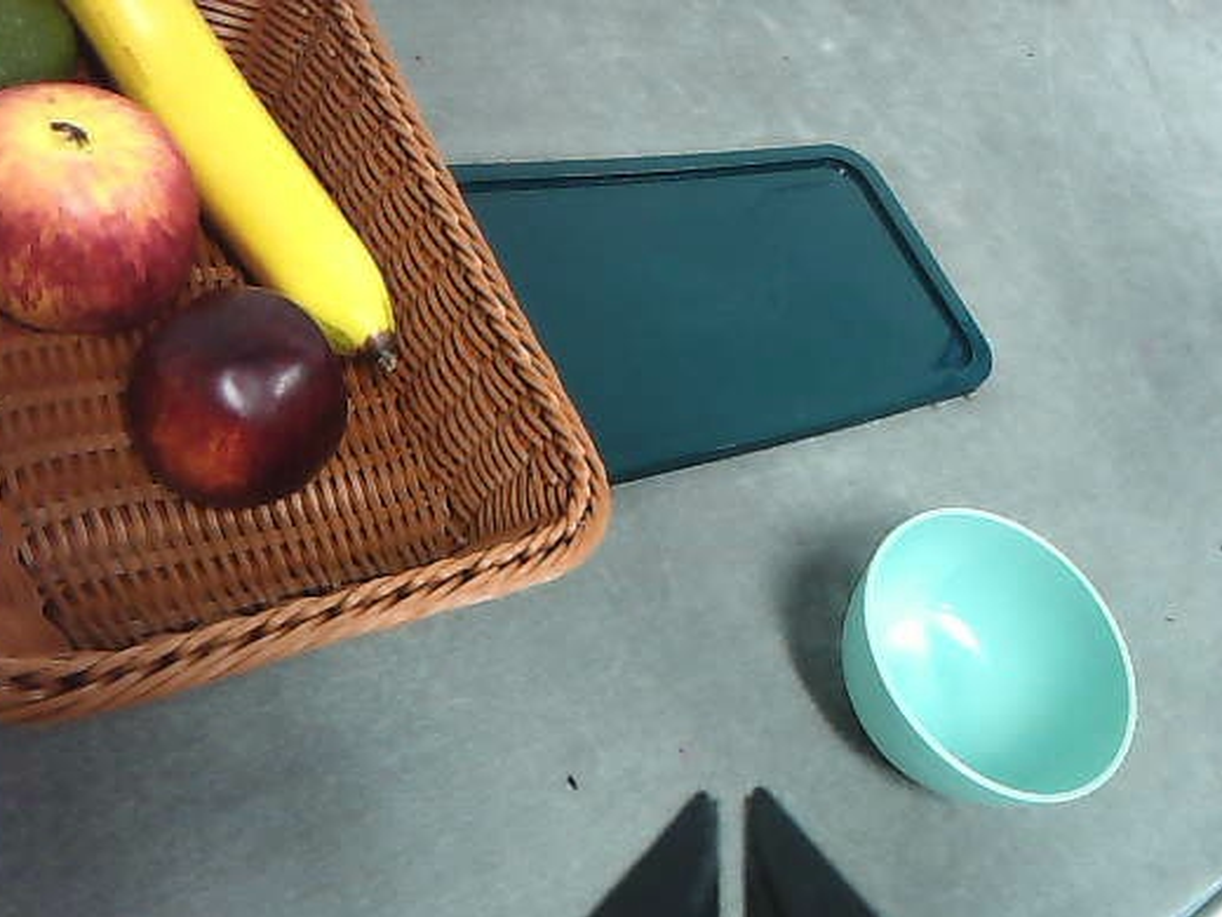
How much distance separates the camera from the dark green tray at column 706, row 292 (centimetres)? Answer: 50.2
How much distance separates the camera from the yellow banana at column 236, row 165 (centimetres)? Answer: 36.5
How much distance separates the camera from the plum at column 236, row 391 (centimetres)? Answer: 30.9
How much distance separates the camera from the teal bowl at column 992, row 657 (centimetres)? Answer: 46.0
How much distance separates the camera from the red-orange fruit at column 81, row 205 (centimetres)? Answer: 31.1
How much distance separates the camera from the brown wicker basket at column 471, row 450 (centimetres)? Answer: 38.0
